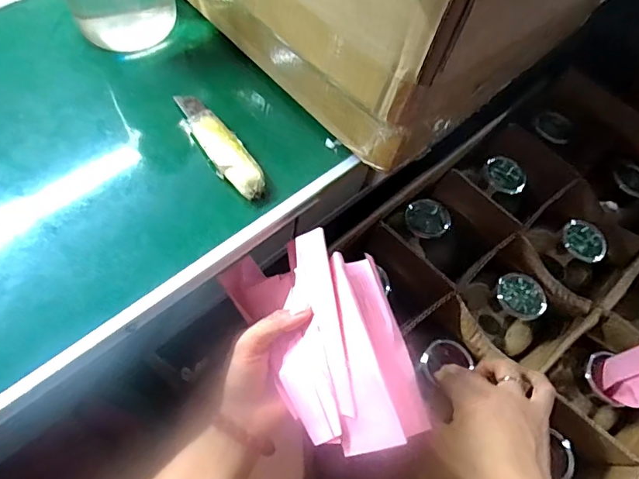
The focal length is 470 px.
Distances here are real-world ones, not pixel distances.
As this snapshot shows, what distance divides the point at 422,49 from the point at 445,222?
11.77 inches

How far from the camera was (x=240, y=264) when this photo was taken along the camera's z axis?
1.266ft

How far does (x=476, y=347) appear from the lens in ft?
1.624

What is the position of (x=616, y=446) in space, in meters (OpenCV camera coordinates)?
(0.279, 0.195, 0.468)

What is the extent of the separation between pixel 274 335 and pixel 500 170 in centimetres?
37.2

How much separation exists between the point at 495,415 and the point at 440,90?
25.6cm

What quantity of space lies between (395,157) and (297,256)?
0.103 metres

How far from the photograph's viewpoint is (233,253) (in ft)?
1.104

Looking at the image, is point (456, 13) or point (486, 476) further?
point (486, 476)

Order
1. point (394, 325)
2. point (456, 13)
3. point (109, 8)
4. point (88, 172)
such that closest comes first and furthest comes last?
point (456, 13), point (394, 325), point (109, 8), point (88, 172)

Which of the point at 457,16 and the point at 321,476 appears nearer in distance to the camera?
the point at 457,16

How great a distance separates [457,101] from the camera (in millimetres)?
349

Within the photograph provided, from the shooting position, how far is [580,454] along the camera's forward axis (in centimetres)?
49.3

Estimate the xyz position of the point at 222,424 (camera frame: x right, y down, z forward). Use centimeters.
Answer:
(-7.2, 13.6, 33.8)

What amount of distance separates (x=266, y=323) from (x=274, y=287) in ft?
0.111

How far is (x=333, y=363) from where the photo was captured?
338mm

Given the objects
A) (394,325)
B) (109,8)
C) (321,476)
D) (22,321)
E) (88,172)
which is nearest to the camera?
(22,321)

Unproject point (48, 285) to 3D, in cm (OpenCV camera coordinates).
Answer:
(-18.3, 3.1, 30.0)

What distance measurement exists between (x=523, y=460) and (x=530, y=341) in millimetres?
206

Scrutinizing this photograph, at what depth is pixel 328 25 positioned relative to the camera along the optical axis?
0.975 feet

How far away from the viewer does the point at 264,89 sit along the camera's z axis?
1.362 feet

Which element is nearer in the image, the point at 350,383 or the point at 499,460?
the point at 350,383

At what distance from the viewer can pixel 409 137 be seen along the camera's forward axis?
1.088 ft
